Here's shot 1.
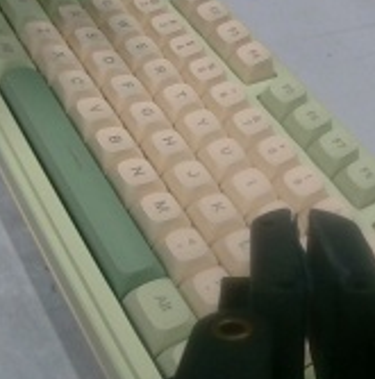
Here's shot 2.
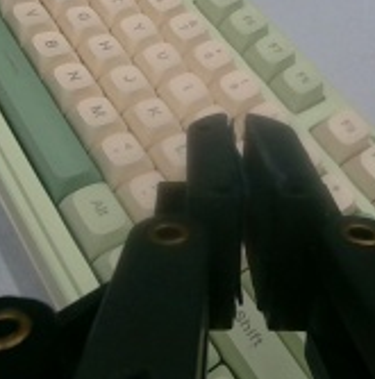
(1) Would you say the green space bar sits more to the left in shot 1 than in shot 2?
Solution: No.
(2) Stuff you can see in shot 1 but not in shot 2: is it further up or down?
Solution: Up.
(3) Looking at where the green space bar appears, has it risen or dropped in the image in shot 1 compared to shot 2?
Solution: Dropped.
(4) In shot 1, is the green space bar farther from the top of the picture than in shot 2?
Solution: Yes.
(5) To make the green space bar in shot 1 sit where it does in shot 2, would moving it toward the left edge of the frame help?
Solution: Yes.
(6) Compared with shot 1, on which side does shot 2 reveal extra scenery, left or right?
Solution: Right.
